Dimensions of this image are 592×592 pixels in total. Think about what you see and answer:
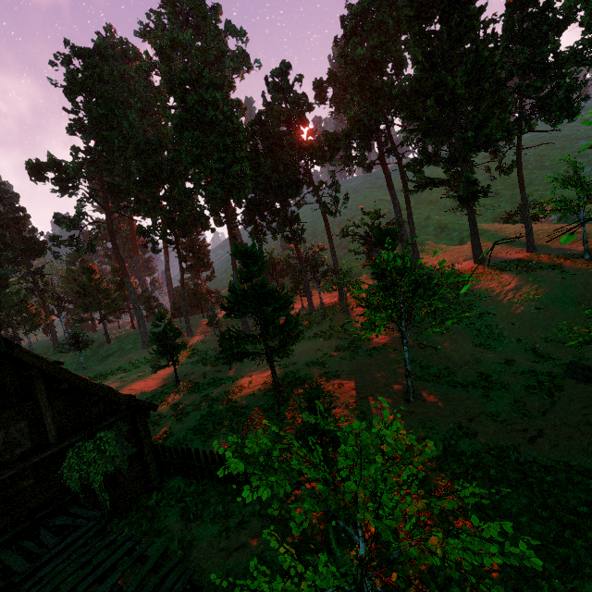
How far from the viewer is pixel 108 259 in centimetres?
6731

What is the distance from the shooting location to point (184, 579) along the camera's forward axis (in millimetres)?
6055

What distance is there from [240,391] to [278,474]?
592 inches

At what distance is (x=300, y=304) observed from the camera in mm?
45844

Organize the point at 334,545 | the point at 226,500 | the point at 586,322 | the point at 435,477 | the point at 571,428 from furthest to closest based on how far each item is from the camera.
the point at 586,322, the point at 571,428, the point at 226,500, the point at 435,477, the point at 334,545

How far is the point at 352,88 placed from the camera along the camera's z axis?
110ft

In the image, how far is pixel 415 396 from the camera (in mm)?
15180

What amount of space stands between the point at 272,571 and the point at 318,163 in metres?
36.0

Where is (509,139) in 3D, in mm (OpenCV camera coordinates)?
(22015, -16189, 30562)

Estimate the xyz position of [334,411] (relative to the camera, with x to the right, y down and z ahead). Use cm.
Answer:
(186, 557, 1431)

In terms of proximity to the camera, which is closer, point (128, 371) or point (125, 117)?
point (128, 371)

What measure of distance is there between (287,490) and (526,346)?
68.4ft

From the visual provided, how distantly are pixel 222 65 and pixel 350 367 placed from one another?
2154 inches

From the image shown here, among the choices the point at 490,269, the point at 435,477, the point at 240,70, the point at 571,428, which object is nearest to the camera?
the point at 435,477

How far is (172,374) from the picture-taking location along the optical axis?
2795 centimetres

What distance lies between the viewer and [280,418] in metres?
14.7

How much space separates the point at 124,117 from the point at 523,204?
4539 cm

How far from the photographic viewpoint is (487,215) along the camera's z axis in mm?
47969

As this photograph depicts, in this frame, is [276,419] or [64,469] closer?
[64,469]

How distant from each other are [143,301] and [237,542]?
145 feet

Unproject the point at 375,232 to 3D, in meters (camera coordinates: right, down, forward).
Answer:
(5.75, -4.61, 21.53)

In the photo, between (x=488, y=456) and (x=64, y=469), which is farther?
(x=488, y=456)

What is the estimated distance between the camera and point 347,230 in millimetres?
36250
